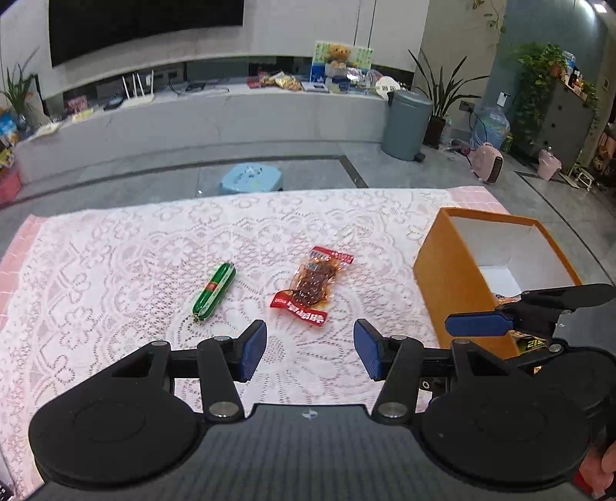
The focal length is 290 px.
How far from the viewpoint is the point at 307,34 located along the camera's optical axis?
1316mm

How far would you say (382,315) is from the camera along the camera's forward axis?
12.88 inches

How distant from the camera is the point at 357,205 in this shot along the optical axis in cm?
47.3

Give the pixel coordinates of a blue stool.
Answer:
[251, 177]

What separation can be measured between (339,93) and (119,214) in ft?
4.679

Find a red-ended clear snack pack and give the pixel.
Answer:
(312, 285)

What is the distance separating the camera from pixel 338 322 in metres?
0.314

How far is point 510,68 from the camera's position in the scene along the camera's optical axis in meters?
1.567

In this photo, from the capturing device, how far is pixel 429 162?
1.602 metres

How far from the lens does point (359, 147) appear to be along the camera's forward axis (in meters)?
1.600

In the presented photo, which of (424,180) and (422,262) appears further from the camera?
(424,180)

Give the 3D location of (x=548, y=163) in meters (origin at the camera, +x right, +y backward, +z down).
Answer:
(2.121, -1.806, -0.851)

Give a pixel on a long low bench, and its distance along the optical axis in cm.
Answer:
[200, 112], 132.2 cm

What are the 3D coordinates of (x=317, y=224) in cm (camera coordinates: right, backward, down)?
(1.0, -42.9, -5.2)

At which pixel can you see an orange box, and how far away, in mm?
(450, 285), 293 mm

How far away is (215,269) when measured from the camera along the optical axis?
0.349 meters

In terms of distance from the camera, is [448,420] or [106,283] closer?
[448,420]

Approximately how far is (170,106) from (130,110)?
237 mm

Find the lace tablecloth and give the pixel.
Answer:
[134, 261]

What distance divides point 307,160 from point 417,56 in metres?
1.145

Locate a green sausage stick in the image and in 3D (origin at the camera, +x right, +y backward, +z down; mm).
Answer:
(214, 291), at (-109, -311, 37)

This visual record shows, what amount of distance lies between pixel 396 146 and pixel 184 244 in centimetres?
148.5

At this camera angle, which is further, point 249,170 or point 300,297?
point 249,170
